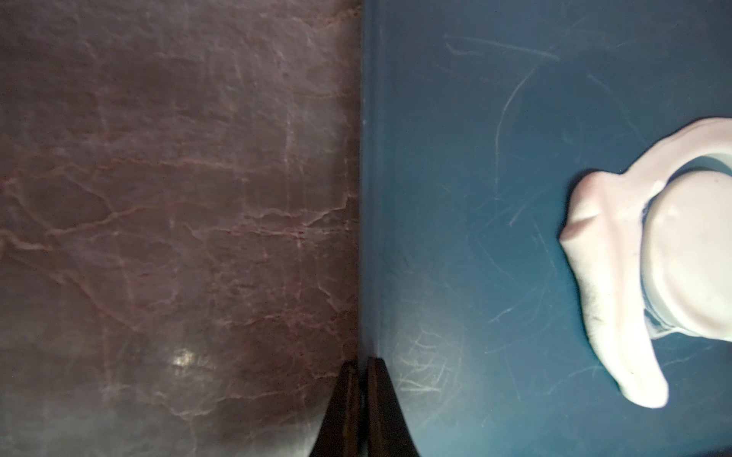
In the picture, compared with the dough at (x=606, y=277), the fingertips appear lower.
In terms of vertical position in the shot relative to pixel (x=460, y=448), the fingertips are further up.
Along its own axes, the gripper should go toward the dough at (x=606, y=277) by 10.2 cm right and 2.2 cm up.
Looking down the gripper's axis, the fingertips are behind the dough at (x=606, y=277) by 2.4 cm.
